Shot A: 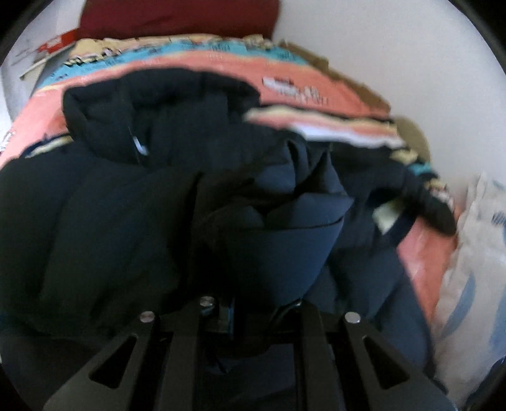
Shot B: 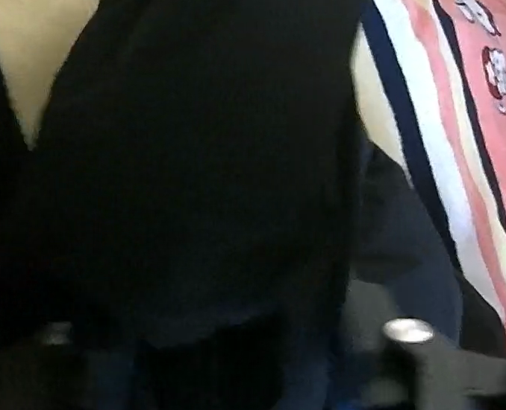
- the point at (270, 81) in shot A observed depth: 0.58 metres
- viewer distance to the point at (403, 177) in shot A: 0.22 metres
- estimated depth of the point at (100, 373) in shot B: 0.08 metres
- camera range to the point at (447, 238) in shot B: 0.32 metres
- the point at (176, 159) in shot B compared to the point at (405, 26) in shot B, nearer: The point at (176, 159) in shot B
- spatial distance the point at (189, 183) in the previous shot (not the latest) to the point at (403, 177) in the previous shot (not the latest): 0.29 metres
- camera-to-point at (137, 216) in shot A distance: 0.13 metres
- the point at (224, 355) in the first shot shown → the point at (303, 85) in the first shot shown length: 0.83 metres
